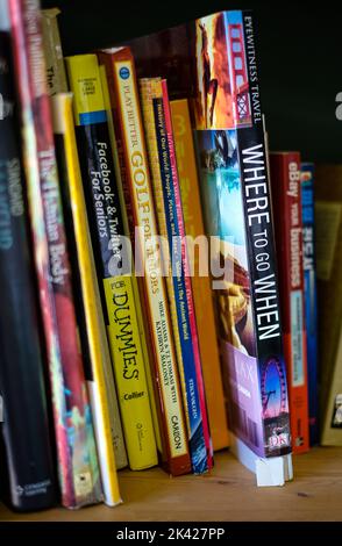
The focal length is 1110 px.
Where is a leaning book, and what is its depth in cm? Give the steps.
Location: (235, 221)
Edges: (204, 19), (273, 482)
Size in the image = sqrt((273 - 204)^2 + (482 - 19)^2) = 468 px
Physical size: about 28.4 cm
Distance from the camera = focal length * physical size / size in the image = 1110 * 28.4 / 468 = 67.4 cm
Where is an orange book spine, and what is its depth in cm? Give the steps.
Location: (147, 250)
Edges: (115, 51), (182, 473)
Size in the image = sqrt((182 - 115)^2 + (473 - 51)^2) = 427 px
Physical size: about 25.6 cm
Distance from the camera = focal length * physical size / size in the image = 1110 * 25.6 / 427 = 66.5 cm
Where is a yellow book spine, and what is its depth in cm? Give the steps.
Location: (112, 260)
Edges: (80, 58), (143, 466)
Size in the image = sqrt((143 - 80)^2 + (466 - 58)^2) = 413 px
Physical size: about 25.1 cm
Distance from the camera = focal length * physical size / size in the image = 1110 * 25.1 / 413 = 67.5 cm
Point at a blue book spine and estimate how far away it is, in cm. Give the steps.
Location: (311, 293)
Edges: (306, 163), (313, 444)
Size in the image = sqrt((313 - 306)^2 + (444 - 163)^2) = 281 px
Physical size: about 18.4 cm
Distance from the camera = focal length * physical size / size in the image = 1110 * 18.4 / 281 = 72.7 cm
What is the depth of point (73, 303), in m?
0.63
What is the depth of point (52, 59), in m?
0.67
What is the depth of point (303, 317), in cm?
71.8
